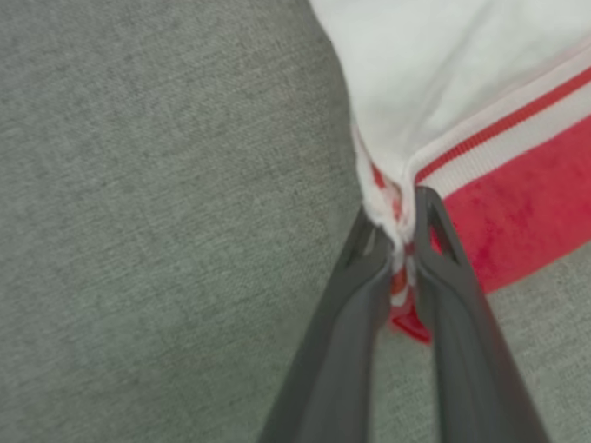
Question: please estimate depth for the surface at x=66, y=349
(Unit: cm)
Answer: I'd estimate 13.2 cm.

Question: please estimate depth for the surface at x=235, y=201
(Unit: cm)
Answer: I'd estimate 12.2 cm.

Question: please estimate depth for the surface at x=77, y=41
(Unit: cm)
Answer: I'd estimate 12.4 cm.

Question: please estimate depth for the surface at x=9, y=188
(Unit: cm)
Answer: I'd estimate 13.0 cm.

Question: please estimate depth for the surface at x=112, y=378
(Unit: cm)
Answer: I'd estimate 13.2 cm.

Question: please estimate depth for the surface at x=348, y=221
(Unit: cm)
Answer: I'd estimate 11.9 cm.

